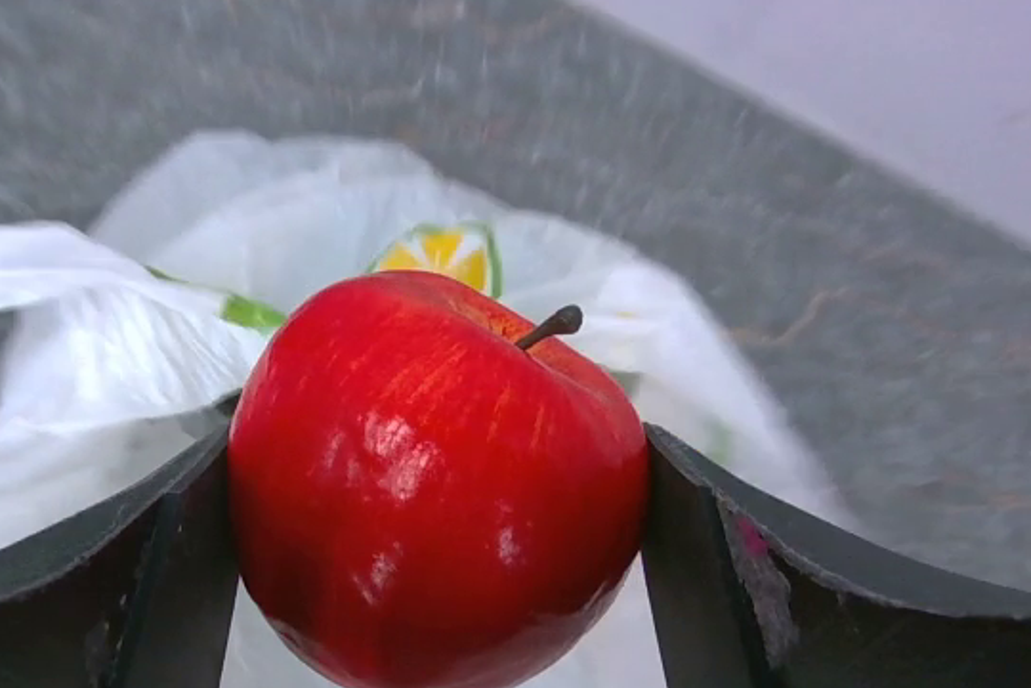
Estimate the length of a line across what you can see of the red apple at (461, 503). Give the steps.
Real size ≈ 7.2 cm
Endpoints: (232, 427), (632, 561)
Size in the image = √((632 - 232)² + (561 - 427)²) = 422 px
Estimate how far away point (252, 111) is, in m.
0.43
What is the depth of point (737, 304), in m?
0.45
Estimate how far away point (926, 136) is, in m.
0.44
